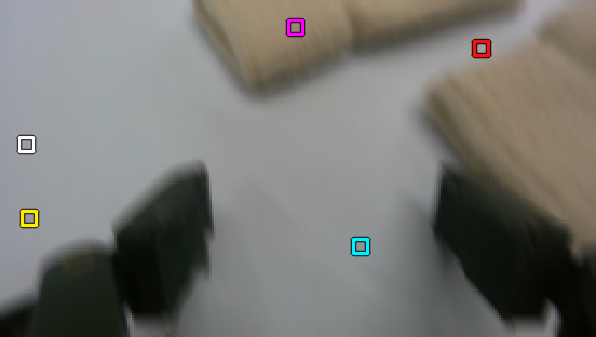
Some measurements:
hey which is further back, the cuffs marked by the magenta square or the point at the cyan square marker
the cuffs marked by the magenta square

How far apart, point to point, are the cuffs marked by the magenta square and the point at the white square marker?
~12.0 centimeters

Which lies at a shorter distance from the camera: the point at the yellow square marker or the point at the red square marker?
the point at the yellow square marker

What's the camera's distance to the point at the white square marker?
~12.3 centimeters

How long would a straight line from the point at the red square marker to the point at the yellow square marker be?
~20.7 centimeters

